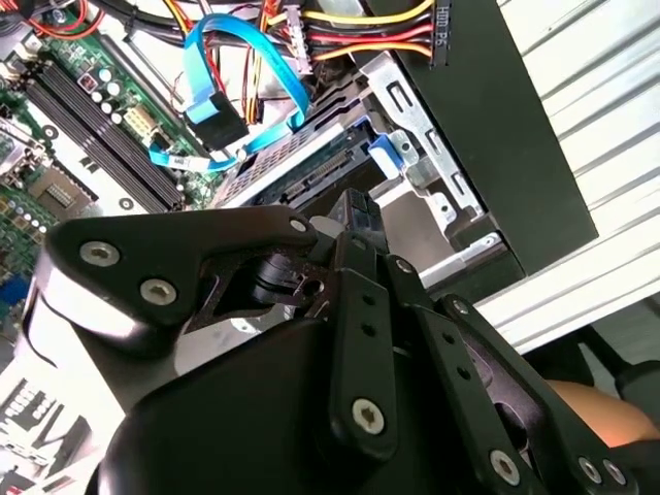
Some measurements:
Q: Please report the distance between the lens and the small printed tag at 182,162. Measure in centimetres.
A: approx. 27.3 centimetres
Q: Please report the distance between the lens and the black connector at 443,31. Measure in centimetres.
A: approx. 12.5 centimetres
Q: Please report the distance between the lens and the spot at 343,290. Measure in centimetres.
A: approx. 9.2 centimetres
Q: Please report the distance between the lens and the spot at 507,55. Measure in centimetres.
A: approx. 14.3 centimetres
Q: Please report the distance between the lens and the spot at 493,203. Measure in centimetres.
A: approx. 17.2 centimetres
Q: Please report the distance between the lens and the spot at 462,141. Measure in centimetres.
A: approx. 15.8 centimetres
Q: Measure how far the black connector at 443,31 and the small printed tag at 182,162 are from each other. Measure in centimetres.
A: approx. 20.0 centimetres
